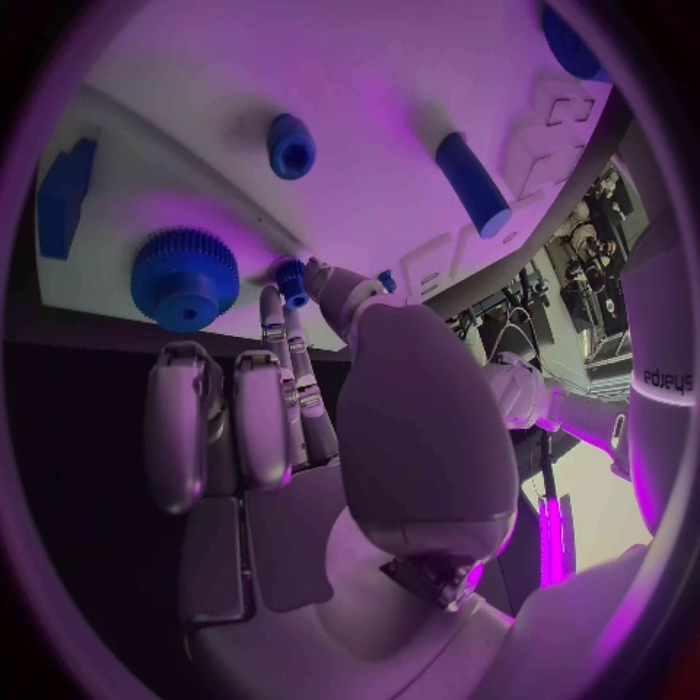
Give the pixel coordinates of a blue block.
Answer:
(64,197)

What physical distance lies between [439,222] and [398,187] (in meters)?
0.067

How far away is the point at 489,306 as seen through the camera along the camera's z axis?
117.6 centimetres

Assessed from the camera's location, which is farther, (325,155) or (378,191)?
(378,191)

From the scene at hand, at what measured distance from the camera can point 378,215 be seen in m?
0.107

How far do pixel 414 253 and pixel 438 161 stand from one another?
0.319 ft

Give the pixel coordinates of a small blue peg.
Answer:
[292, 279]

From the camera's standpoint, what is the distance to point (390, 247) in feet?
0.487

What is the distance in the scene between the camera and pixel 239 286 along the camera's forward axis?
121 mm

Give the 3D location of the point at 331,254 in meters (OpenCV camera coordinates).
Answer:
(-0.009, -0.051, 0.125)

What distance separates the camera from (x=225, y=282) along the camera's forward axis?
0.094 meters

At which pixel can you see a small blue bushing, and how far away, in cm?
[290, 143], 4.0 cm

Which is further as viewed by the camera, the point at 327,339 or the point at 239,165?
the point at 327,339

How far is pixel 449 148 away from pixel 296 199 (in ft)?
0.234

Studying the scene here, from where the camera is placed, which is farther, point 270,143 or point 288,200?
point 288,200

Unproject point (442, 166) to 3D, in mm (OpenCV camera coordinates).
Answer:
(46, -68, 71)

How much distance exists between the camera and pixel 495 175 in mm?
99

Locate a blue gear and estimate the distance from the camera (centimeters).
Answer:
(185, 279), 7.4 centimeters

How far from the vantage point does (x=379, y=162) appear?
0.071m

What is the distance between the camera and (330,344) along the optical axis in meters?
0.326

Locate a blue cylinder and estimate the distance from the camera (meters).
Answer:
(473, 181), 0.060 meters
